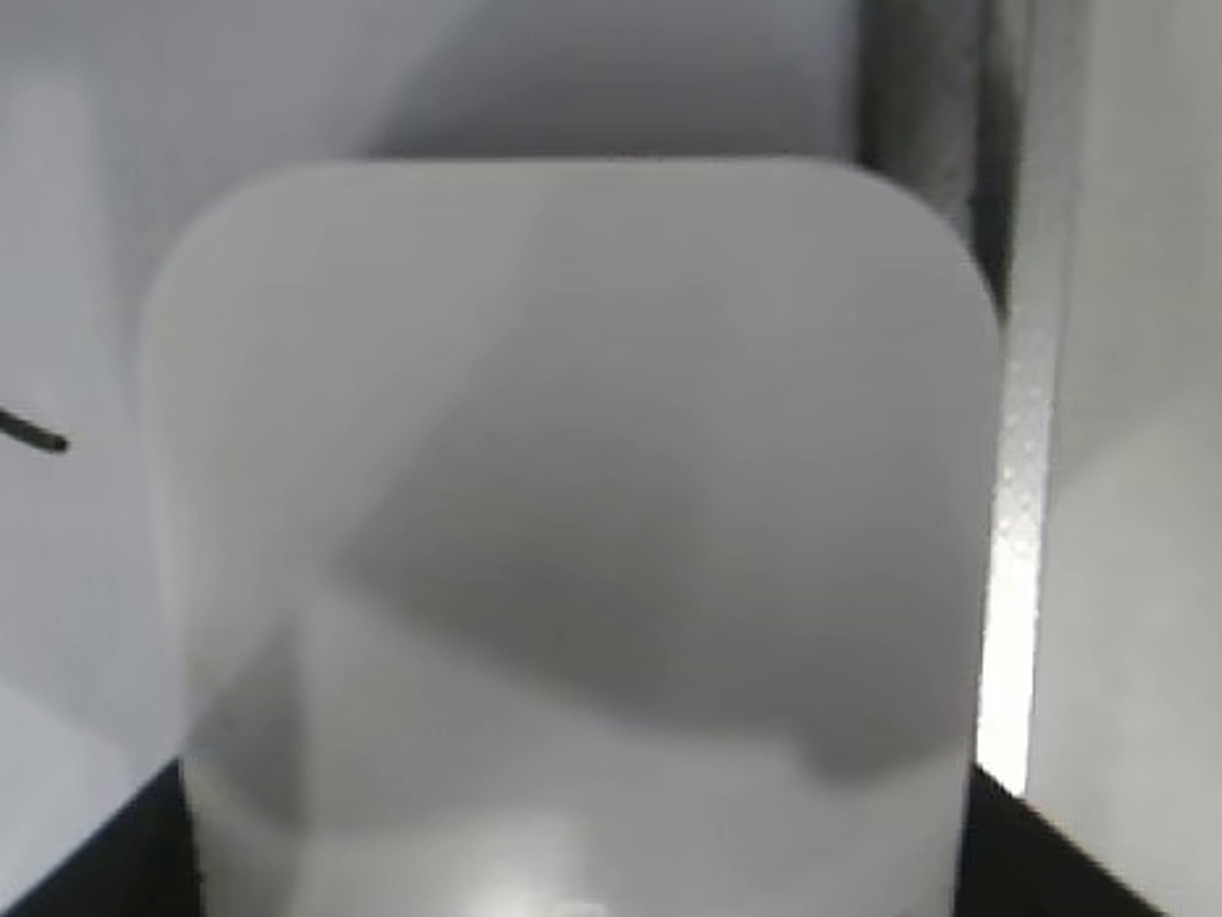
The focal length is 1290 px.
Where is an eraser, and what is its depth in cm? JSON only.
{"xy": [579, 692], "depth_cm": 9.5}
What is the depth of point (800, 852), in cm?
9.9
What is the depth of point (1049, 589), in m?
0.138
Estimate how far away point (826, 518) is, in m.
0.091
